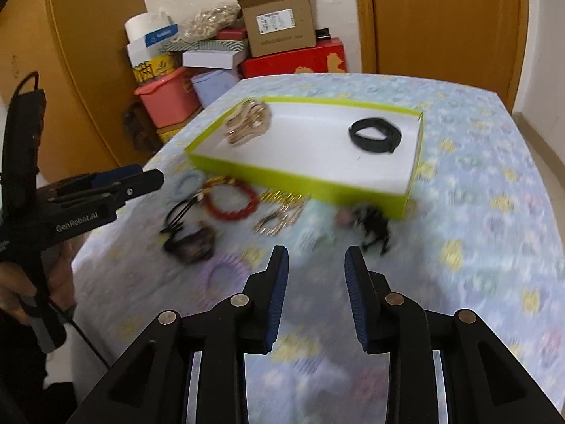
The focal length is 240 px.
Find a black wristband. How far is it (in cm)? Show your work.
Location: (390, 144)
Endpoints: (349, 135), (401, 135)
Size in the image = 401 − 349 = 52 px
True size ≈ 6.1 cm
Depth = focal length × true size / size in the image = 240 × 6.1 / 52 = 28.2 cm
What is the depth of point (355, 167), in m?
0.261
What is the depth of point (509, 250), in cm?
16.2
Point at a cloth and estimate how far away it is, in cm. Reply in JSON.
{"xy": [477, 240], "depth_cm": 17.7}
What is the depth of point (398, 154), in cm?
26.7
